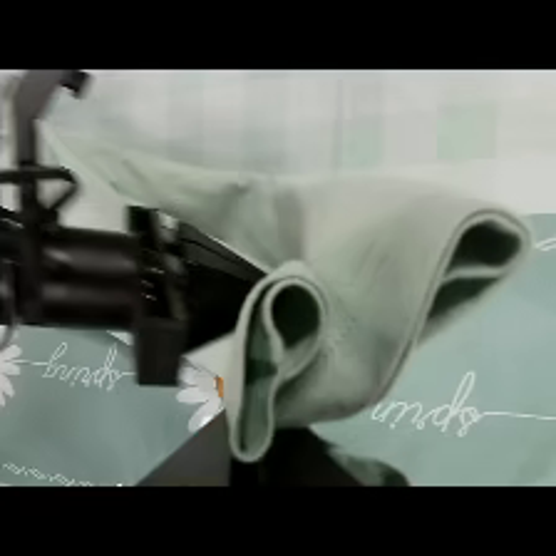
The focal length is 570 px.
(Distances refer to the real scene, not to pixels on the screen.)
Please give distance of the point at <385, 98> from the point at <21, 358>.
0.433 m.
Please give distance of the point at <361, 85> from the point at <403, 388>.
0.228 m.
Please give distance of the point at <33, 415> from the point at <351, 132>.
0.413 m.
